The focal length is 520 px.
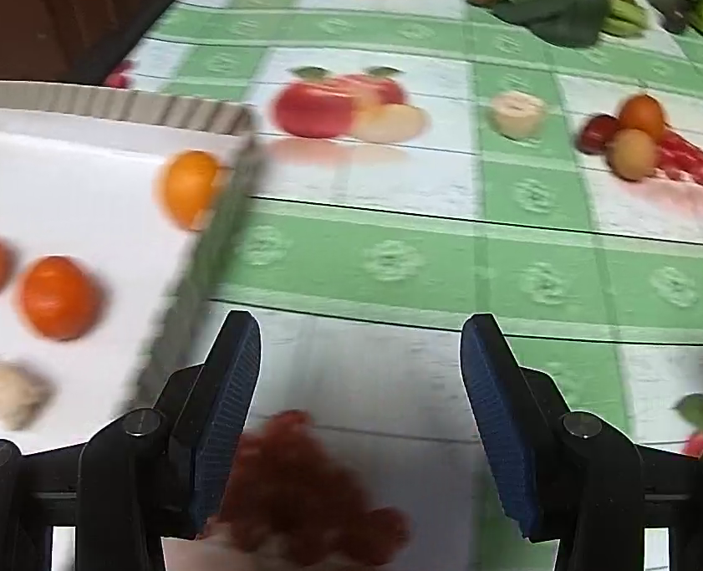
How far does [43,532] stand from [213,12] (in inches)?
15.30

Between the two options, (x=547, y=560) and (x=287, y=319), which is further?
(x=287, y=319)

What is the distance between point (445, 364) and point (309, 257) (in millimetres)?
74

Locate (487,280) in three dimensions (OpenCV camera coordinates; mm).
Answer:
(57, -1, 213)

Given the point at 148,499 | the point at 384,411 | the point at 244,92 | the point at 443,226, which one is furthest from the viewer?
the point at 244,92

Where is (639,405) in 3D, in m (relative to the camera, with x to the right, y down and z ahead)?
(0.111, 0.051, 0.176)

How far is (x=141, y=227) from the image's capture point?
0.713ft

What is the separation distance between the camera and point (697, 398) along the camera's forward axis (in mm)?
174

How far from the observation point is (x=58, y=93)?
0.732 feet

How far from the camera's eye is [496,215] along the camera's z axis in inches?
9.23

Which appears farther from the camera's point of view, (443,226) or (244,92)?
(244,92)

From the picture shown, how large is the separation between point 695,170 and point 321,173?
22.0 centimetres

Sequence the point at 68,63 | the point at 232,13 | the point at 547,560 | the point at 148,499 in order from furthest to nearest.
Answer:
the point at 68,63
the point at 232,13
the point at 547,560
the point at 148,499

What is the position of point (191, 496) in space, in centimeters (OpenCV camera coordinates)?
(-2.5, 3.3, 7.3)

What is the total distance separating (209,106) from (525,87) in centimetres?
19.5

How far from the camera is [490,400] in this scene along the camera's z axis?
0.098 m

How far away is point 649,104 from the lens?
9.48 inches

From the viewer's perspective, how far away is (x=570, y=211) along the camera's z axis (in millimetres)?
235

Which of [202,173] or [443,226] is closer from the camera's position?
[202,173]

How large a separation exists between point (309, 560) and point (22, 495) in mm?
107

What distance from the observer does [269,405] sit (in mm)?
182

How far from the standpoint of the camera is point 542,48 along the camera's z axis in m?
0.322

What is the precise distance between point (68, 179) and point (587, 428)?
251 mm
